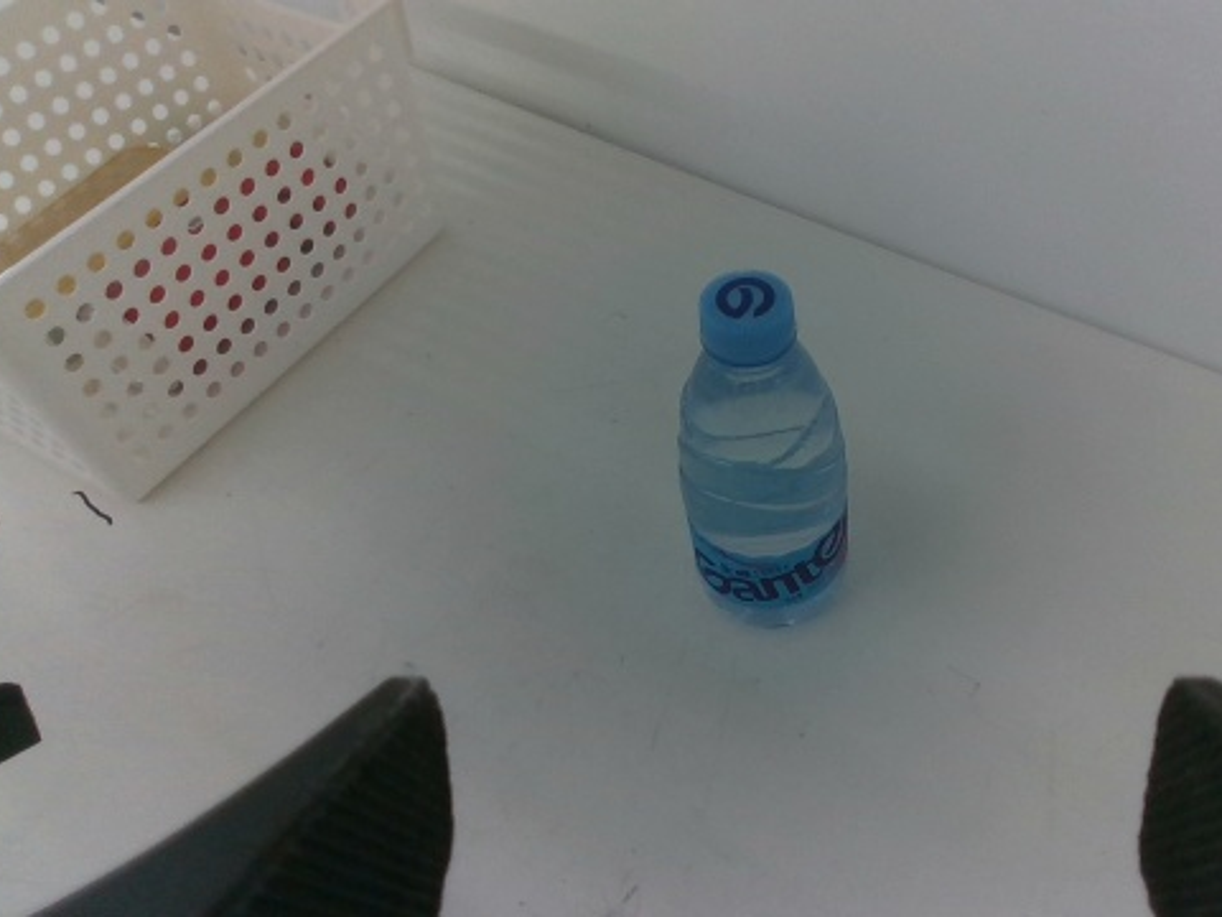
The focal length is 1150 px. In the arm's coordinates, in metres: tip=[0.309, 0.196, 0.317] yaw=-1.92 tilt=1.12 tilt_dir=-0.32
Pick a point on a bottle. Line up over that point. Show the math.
Bottle: pixel (767, 485)
Where the gripper would land: below the image
Offset right in the image ~ -0.008 m
Offset up in the image ~ 0.218 m
Image right, in the arm's axes = (cos(yaw), sin(yaw)) = (cos(-1.92), sin(-1.92)) = (-0.342, -0.940)
Image up, in the arm's axes = (-sin(yaw), cos(yaw)) = (0.940, -0.342)
Move = offset right * image right + offset up * image up = -0.008 * (-0.342, -0.940) + 0.218 * (0.940, -0.342) = (0.208, -0.067) m
New position = tip + move = (0.309, 0.196) + (0.208, -0.067) = (0.517, 0.129) m
Length of the move = sqrt(0.208**2 + (-0.067)**2) = 0.219 m
Already lined up (within 0.02 m)? 0.219 >= 0.02, so no
